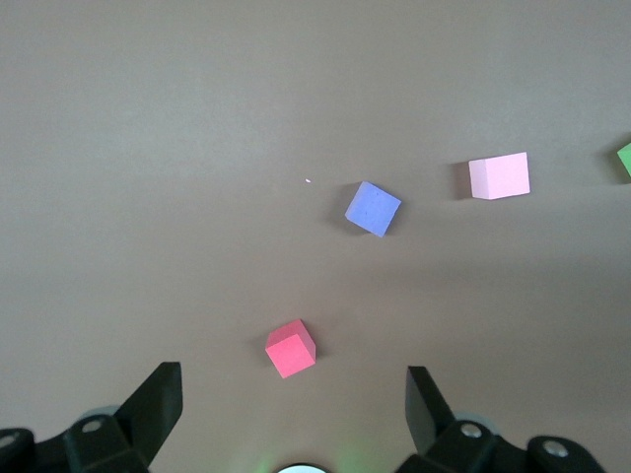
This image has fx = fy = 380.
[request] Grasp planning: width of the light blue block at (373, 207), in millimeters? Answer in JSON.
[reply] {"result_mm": 62}
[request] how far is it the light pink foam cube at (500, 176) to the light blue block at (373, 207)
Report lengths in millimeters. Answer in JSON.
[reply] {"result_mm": 190}
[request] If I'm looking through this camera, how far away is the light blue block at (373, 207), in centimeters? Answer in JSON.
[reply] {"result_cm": 56.1}
